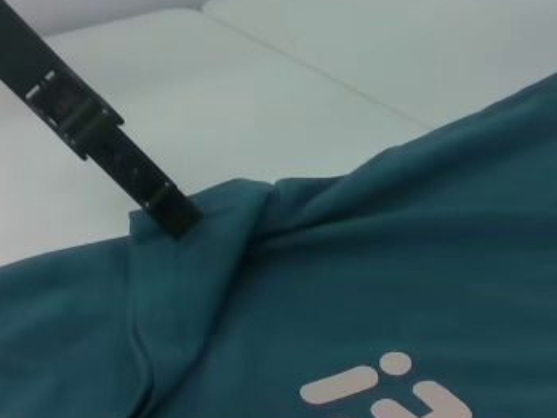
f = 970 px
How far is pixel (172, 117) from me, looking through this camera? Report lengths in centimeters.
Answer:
approximately 73.9 cm
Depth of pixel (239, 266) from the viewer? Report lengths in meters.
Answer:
approximately 0.512 m
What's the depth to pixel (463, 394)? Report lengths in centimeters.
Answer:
approximately 41.5 cm
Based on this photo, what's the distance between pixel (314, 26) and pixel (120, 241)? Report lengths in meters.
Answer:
approximately 0.418 m
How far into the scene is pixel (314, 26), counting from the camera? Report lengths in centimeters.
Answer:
approximately 89.4 cm
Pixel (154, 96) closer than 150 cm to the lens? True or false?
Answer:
true
